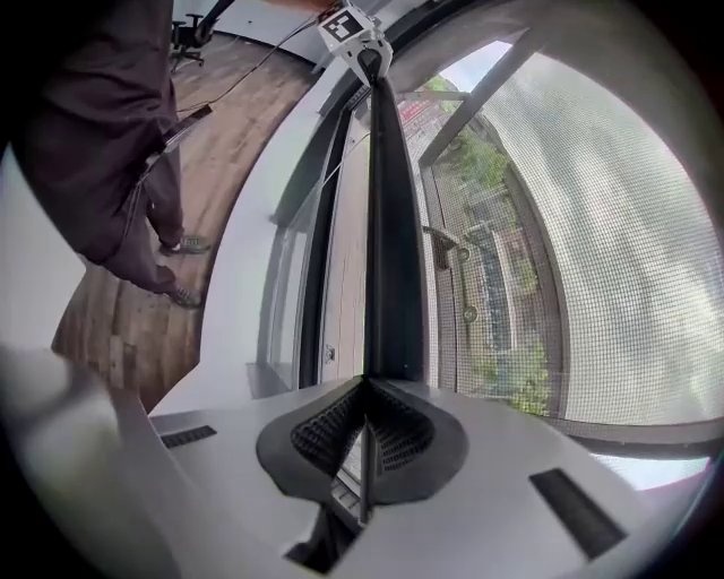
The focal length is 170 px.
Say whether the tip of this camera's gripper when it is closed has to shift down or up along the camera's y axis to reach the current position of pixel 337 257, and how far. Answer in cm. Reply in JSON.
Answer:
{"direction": "up", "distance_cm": 11.1}

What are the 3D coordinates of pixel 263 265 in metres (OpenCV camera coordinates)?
(-0.604, -0.165, 0.904)

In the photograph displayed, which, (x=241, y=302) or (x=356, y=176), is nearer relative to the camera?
(x=356, y=176)

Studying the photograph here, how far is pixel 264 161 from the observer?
960 millimetres

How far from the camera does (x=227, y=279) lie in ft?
2.52

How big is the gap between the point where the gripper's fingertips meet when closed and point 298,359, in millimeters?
139

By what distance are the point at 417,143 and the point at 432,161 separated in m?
0.09

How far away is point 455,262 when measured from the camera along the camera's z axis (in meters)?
0.39

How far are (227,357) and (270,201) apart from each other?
98.5cm

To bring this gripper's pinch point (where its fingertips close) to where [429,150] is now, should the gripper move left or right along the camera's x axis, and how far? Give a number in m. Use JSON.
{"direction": "right", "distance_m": 0.231}

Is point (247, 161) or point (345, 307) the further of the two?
point (247, 161)

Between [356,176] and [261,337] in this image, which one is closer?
[356,176]

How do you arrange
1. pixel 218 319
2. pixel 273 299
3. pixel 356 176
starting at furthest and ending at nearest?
pixel 273 299 → pixel 218 319 → pixel 356 176

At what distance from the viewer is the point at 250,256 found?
86.1 centimetres

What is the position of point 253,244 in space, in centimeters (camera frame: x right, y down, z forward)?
(-66.1, -28.6, 88.0)

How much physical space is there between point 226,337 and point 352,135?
1.01 m

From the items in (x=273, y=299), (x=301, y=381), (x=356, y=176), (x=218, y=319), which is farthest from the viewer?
(x=273, y=299)

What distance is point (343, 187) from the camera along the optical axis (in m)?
0.29

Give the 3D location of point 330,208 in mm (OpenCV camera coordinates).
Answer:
(-59, -143, 267)

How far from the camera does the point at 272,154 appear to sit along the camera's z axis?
1.00 metres

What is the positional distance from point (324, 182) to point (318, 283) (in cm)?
19.3

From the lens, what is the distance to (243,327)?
788 millimetres

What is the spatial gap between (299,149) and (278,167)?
0.34 m

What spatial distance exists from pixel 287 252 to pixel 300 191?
0.38 metres

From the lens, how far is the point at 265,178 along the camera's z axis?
95.6 centimetres

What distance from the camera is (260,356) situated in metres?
0.81

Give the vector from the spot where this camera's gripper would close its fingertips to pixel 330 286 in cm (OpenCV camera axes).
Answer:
(-4.5, -6.3, 14.3)
